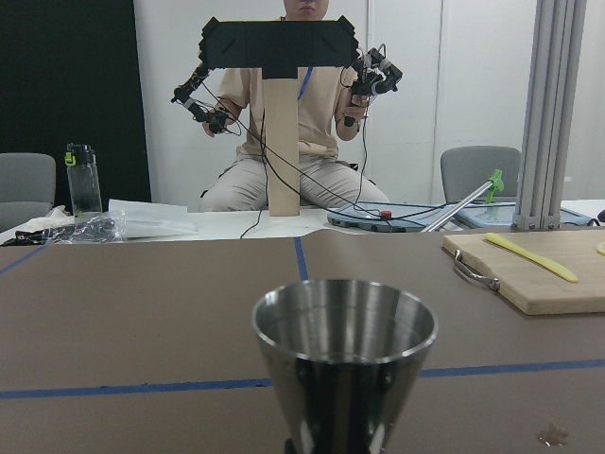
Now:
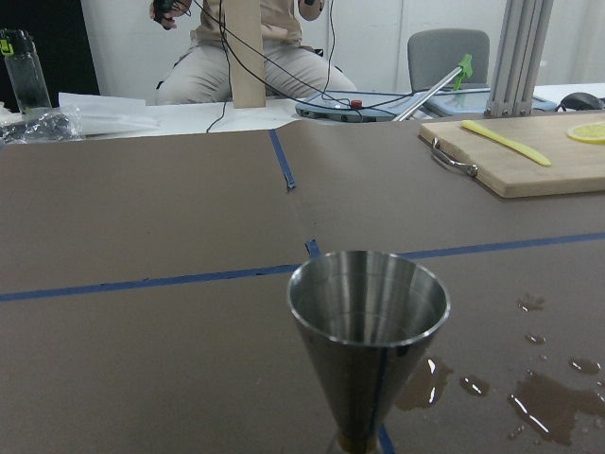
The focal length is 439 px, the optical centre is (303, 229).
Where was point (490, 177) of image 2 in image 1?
[512, 292]
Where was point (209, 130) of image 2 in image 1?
[243, 236]
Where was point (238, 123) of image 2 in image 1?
[271, 230]
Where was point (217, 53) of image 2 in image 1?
[259, 166]
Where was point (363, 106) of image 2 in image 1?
[393, 217]
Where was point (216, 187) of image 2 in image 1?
[233, 292]
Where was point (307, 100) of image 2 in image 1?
[339, 210]
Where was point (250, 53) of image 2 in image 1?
[287, 167]
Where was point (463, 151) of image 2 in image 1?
[485, 264]
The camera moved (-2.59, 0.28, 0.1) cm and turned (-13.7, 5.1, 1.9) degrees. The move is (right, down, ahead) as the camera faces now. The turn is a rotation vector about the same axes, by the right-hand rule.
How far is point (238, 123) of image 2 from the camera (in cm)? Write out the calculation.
In image 1: (271, 230)
Lens distortion: small
Without the rotation = (271, 230) rotated by (13.7, -5.1, -1.9) degrees = (228, 124)
Disparity in x = 228 - 238 = -10 px
Pixels from centre = 228 - 303 = -75 px
Depth = (focal length * move right - pixels from centre * move ahead) / disparity = (439 * (-2.59) - (-75) * 0.1) / (-10) = (-1137.01 - (-7.5)) / (-10) = -1129.51 / (-10) = 113.0 cm
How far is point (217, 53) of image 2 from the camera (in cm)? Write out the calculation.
In image 1: (259, 166)
Lens distortion: small
Without the rotation = (259, 166) rotated by (13.7, -5.1, -1.9) degrees = (210, 53)
Disparity in x = 210 - 217 = -7 px, too small to triangulate
Depth ≈ 151.1 cm
